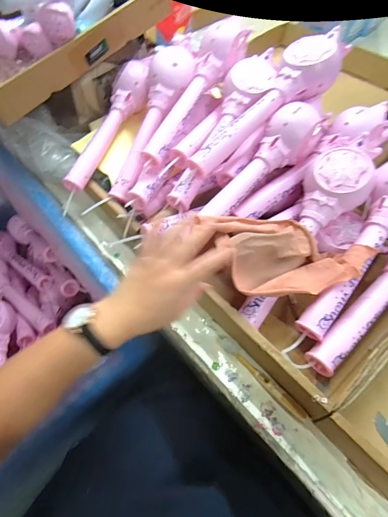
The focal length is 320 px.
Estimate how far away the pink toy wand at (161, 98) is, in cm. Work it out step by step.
Edge pixels: (172, 44), (123, 201)
True size ≈ 27.7 cm
Size in the image = √((172 - 123)² + (201 - 44)²) = 164 px
Depth = focal length · true size / size in the image = 320 · 27.7 / 164 = 54.0 cm
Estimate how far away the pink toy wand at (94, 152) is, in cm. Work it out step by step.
Edge pixels: (144, 58), (64, 213)
True size ≈ 31.0 cm
Size in the image = √((144 - 64)² + (213 - 58)²) = 174 px
Depth = focal length · true size / size in the image = 320 · 31.0 / 174 = 57.0 cm
